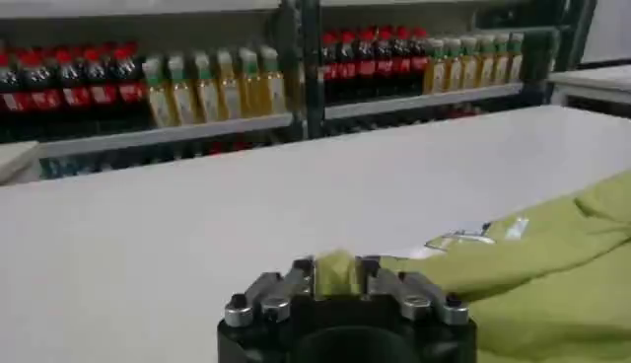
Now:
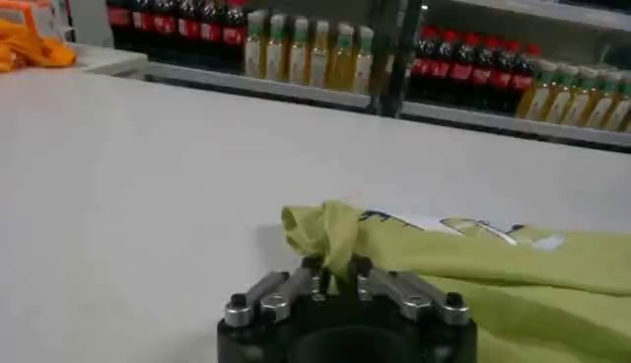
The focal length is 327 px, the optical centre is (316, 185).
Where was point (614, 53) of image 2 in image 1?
[480, 17]
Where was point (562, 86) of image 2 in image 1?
[453, 57]
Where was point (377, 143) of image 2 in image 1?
[326, 172]
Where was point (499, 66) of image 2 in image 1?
[397, 54]
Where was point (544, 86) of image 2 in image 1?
[439, 61]
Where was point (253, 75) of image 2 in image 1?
[167, 125]
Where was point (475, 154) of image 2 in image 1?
[415, 152]
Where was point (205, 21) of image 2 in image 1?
[95, 83]
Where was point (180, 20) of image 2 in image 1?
[65, 89]
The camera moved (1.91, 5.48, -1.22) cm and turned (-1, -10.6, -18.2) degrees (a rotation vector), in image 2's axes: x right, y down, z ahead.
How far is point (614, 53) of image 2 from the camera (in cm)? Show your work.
In image 1: (480, 17)
Lens distortion: small
Corrected for the turn = (480, 17) rotated by (1, 10.6, 18.2) degrees = (621, 65)
Parallax in y = 65 - 53 = 12 px
Pixels from centre = 65 - 185 = -120 px
Depth = (focal length × move down - pixels from centre × move ahead) / parallax = (327 × 5.48 - (-120) × (-1.22)) / 12 = (1791.96 - 146.4) / 12 = 1645.56 / 12 = 137.1 cm
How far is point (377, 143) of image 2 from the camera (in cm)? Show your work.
In image 1: (326, 172)
Lens distortion: small
Corrected for the turn = (326, 172) rotated by (1, 10.6, 18.2) degrees = (391, 180)
Parallax in y = 180 - 143 = 37 px
Pixels from centre = 180 - 185 = -5 px
Depth = (focal length × move down - pixels from centre × move ahead) / parallax = (327 × 5.48 - (-5) × (-1.22)) / 37 = (1791.96 - 6.1) / 37 = 1785.86 / 37 = 48.3 cm
